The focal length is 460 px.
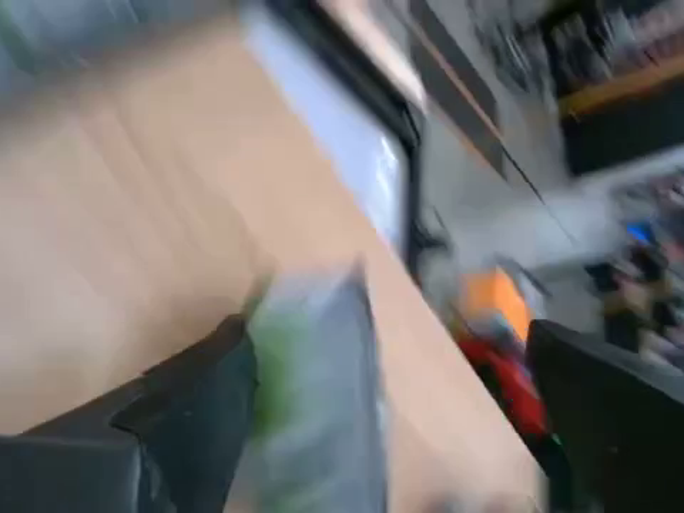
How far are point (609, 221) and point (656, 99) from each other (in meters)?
1.154

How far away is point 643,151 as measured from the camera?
409.2cm

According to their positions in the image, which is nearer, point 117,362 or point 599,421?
point 599,421

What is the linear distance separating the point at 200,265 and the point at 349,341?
0.272 feet

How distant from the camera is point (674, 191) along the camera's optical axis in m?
3.915

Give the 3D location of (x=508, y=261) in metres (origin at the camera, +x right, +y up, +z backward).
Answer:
(1.149, -0.034, -3.137)

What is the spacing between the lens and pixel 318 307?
124 mm

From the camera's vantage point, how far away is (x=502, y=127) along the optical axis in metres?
3.830

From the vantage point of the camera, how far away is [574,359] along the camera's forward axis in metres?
0.086

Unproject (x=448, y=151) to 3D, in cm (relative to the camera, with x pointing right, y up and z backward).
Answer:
(66.6, 65.4, -285.4)

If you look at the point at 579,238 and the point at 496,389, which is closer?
the point at 496,389

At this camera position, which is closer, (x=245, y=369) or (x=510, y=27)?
(x=245, y=369)

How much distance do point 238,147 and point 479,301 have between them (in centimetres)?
240.9

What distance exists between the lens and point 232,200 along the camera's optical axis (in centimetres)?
20.3

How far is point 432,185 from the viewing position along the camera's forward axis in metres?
2.578

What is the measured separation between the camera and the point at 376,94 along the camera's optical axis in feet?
1.959

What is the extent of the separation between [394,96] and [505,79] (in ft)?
13.921
